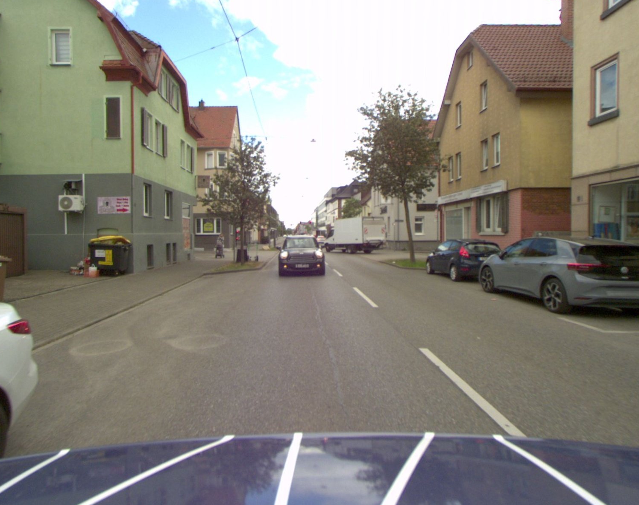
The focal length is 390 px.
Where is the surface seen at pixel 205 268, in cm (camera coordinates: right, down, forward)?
(-581, 77, 1928)

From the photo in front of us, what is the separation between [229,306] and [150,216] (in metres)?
9.91

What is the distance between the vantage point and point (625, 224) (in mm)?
12408

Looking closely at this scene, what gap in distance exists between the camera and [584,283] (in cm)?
741

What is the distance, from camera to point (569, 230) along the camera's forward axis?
16824 mm

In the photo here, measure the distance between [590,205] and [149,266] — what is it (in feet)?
55.2

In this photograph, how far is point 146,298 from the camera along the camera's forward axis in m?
10.5

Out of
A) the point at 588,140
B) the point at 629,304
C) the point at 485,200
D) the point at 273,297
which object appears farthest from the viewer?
the point at 485,200

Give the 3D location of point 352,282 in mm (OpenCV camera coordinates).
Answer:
(1040, 996, 13082)

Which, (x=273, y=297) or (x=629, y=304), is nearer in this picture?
(x=629, y=304)

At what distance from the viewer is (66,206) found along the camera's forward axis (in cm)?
1415

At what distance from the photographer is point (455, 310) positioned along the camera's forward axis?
871 centimetres

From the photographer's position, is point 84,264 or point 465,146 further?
point 465,146

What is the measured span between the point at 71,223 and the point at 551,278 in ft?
52.1

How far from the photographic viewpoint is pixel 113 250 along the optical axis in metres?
13.6

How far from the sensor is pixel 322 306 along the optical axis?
894 centimetres

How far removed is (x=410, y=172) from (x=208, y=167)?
73.8ft

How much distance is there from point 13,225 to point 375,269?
1422cm

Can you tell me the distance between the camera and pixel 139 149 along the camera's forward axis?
15.5 m

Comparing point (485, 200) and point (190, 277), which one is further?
point (485, 200)

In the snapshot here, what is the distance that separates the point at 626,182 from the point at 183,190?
63.4ft

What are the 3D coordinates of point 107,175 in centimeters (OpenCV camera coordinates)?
(-830, -299, 1459)

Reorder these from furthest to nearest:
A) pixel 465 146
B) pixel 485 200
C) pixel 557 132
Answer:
pixel 465 146
pixel 485 200
pixel 557 132
